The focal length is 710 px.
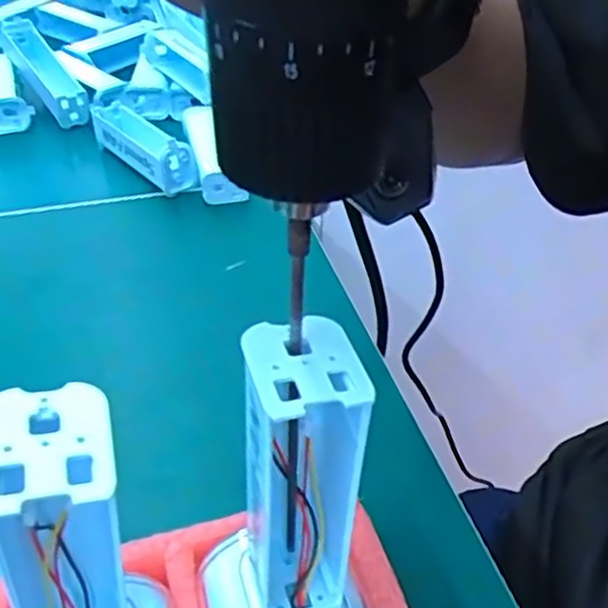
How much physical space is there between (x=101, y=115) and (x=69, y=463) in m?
0.47

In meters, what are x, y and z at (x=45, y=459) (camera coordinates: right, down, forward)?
(-0.052, 0.031, 0.143)

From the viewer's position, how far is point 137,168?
54.9 centimetres

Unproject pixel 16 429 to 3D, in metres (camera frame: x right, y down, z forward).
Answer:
(-0.059, 0.026, 0.147)

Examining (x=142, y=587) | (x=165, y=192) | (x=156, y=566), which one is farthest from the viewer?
(x=165, y=192)

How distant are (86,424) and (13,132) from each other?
1.744ft

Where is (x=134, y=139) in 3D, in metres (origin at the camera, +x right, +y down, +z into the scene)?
(-0.124, -0.121, 0.540)

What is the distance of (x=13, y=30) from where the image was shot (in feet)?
2.14

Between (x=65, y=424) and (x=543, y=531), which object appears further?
(x=543, y=531)

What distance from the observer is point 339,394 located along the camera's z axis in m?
0.16

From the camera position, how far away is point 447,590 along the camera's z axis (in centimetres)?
27.9

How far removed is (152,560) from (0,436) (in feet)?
0.42

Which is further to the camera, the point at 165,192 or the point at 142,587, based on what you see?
the point at 165,192

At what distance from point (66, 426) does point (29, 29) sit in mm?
605

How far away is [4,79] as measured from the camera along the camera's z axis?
711 mm

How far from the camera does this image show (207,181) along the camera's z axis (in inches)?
20.17

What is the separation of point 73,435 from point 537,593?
28.4 centimetres

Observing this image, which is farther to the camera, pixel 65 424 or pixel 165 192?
pixel 165 192

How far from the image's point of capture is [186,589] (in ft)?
0.81

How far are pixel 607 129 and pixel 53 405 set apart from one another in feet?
0.76

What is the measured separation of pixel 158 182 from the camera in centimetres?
53.3

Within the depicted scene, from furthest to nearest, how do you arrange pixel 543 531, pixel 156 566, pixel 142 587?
pixel 543 531, pixel 156 566, pixel 142 587

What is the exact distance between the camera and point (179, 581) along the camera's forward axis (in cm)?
25.0
